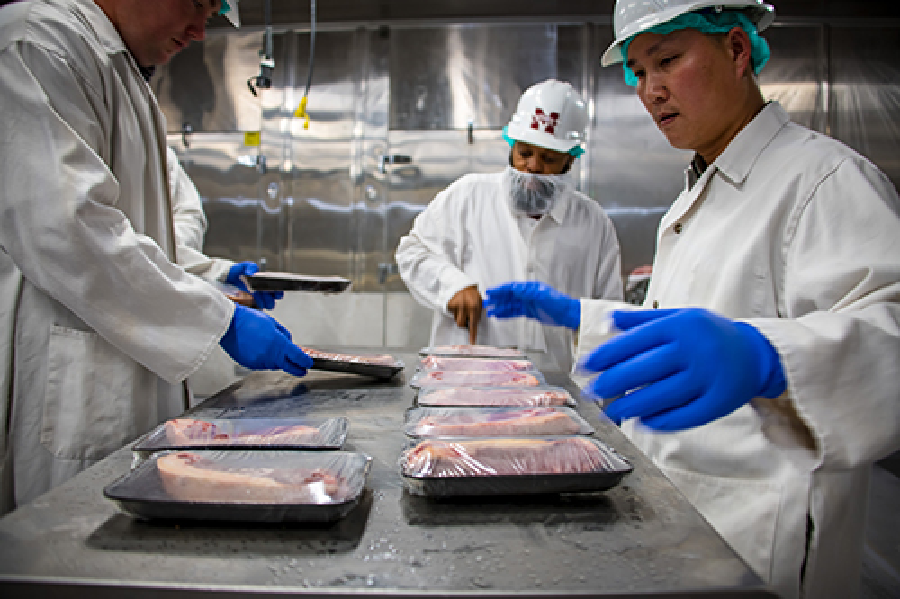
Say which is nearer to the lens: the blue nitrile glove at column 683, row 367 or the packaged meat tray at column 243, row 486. The packaged meat tray, by the look of it.
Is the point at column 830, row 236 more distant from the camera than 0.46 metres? Yes.
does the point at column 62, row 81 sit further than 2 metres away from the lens No.
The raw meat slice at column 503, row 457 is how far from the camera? The raw meat slice at column 503, row 457 sits about 0.665 metres away.
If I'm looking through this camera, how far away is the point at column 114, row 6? Approximately 1.044 metres.
